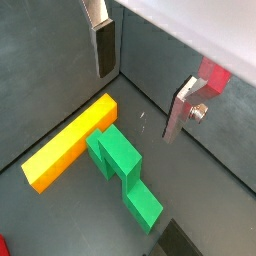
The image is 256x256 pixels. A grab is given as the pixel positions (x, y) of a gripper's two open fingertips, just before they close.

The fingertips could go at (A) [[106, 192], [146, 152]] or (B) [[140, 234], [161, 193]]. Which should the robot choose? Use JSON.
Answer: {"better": "A", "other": "off_balance"}

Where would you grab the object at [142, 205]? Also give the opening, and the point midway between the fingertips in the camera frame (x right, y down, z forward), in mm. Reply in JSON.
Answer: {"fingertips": [[89, 165], [142, 150]], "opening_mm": 85, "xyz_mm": [-13, 34, 245]}

